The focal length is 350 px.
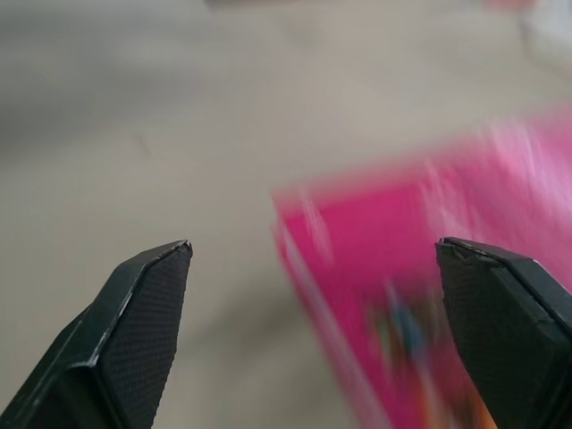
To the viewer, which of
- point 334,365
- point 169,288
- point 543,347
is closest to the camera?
point 543,347

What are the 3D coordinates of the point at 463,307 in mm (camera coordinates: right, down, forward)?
(44, 23, 85)

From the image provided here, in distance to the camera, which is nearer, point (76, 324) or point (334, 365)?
point (76, 324)

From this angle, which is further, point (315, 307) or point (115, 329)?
point (315, 307)

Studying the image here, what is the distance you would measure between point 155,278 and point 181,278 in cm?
1.8

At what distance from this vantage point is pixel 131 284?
0.069 m

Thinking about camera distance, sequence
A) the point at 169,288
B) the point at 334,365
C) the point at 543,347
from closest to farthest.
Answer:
the point at 543,347
the point at 169,288
the point at 334,365

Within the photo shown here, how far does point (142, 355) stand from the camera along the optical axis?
6.8cm

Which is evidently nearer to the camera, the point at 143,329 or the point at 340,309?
the point at 143,329

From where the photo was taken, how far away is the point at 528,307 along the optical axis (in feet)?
0.207

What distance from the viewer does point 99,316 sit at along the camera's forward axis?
0.206 ft

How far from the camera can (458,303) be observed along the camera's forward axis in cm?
8.8

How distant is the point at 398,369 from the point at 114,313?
0.100 m

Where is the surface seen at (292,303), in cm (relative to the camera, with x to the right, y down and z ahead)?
(0.5, 3.6, 14.2)

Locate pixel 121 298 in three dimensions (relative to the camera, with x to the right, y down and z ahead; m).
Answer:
(-0.030, 0.016, 0.066)

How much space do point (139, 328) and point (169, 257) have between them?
2.0cm

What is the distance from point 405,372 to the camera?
122mm

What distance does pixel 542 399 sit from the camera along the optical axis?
0.197ft

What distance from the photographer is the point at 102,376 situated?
0.057 metres

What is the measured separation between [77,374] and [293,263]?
3.90 inches

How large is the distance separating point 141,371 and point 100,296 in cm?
1.7

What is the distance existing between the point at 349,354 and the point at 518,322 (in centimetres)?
7.1

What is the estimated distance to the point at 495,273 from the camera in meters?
0.071
